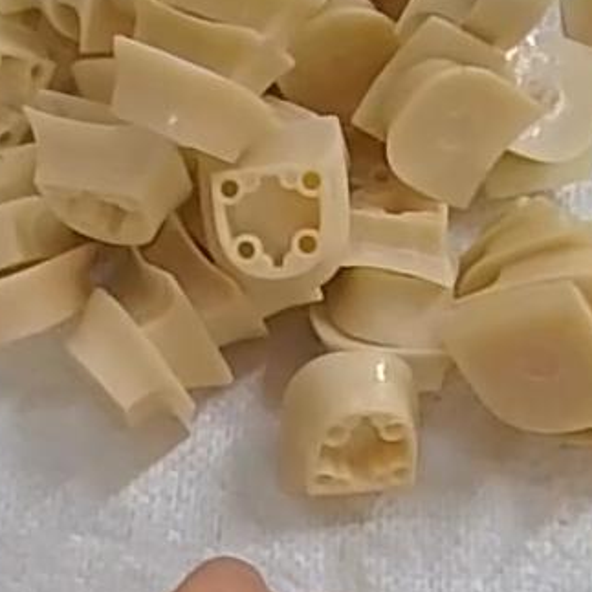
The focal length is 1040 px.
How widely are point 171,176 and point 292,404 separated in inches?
2.87

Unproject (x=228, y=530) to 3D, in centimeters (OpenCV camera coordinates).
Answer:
(-2.0, 6.6, 30.4)

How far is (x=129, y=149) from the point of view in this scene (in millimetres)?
257

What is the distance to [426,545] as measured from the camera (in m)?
0.311

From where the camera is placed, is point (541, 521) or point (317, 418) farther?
point (541, 521)

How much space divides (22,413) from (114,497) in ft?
0.122

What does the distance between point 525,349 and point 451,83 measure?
73mm

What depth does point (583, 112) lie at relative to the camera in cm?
33.1

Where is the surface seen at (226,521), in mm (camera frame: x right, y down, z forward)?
(-20, 64, 305)

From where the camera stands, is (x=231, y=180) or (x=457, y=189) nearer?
(x=231, y=180)

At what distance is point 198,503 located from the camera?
12.05 inches

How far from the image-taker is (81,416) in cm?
31.0

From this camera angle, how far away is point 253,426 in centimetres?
31.6

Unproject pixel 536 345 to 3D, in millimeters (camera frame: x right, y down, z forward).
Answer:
(62, 12, 279)

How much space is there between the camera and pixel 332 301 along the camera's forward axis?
308mm

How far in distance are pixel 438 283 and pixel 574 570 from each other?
9.2 cm

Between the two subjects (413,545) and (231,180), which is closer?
(231,180)

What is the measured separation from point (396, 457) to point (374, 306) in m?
0.042

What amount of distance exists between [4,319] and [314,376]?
8.6 cm

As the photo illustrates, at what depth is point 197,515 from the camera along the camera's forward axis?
0.304 m

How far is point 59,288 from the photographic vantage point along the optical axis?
0.932 feet
